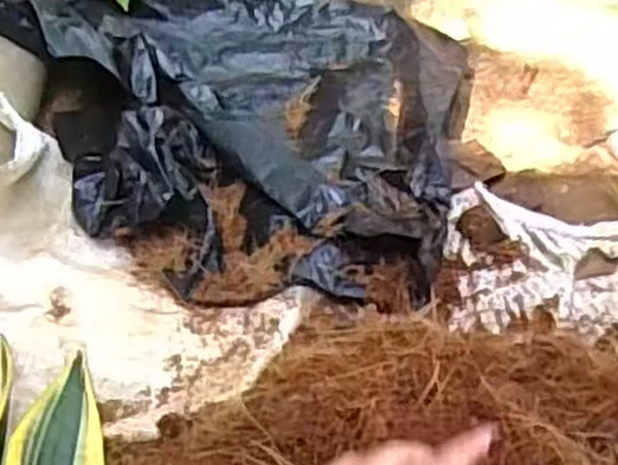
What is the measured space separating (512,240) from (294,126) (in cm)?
20.8

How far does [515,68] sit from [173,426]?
0.482m

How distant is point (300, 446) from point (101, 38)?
379 mm

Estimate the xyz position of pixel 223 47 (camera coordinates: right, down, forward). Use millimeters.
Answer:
(-80, -172, 824)

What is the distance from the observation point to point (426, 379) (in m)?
0.542

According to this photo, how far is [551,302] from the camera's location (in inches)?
26.49

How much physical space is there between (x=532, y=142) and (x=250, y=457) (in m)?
0.402

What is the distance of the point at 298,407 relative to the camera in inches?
21.26

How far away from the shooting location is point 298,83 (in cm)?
80.4

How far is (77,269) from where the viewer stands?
2.173 feet

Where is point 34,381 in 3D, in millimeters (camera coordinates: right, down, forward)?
(-186, 102, 599)

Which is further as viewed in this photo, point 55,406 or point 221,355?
point 221,355

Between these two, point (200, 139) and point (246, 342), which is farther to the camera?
point (200, 139)

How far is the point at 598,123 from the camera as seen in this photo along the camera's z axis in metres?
0.801

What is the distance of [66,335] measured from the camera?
61.5cm

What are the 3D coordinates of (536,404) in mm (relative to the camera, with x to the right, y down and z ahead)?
(134, 101, 535)

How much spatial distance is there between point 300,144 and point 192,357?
218 millimetres

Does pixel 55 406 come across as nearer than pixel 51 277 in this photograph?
Yes

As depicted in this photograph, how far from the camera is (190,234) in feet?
2.238

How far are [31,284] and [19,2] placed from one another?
23.6cm

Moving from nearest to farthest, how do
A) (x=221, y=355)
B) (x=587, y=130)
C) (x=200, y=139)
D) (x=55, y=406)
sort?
(x=55, y=406)
(x=221, y=355)
(x=200, y=139)
(x=587, y=130)

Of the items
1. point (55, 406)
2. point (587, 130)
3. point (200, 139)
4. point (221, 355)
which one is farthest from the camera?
point (587, 130)

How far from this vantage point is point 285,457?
0.535 meters
